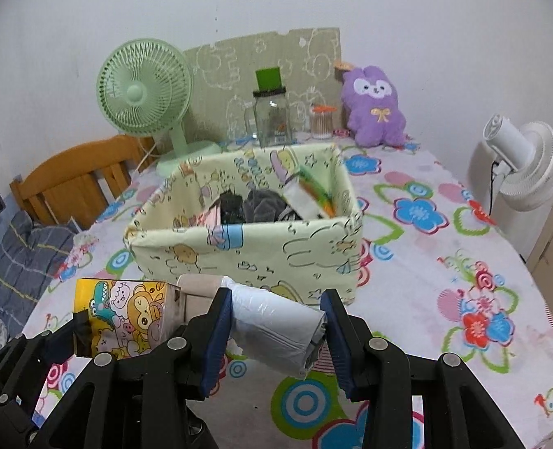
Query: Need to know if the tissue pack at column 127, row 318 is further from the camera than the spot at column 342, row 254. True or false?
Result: false
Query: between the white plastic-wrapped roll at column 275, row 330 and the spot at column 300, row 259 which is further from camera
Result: The spot at column 300, row 259, by depth.
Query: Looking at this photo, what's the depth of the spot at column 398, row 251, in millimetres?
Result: Depth: 264mm.
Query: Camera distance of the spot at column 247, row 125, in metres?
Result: I'd say 0.658m.
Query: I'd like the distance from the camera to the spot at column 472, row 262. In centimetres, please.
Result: Roughly 22.7cm from the viewpoint.
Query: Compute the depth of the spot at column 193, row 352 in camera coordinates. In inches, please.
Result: Close to 2.9in.
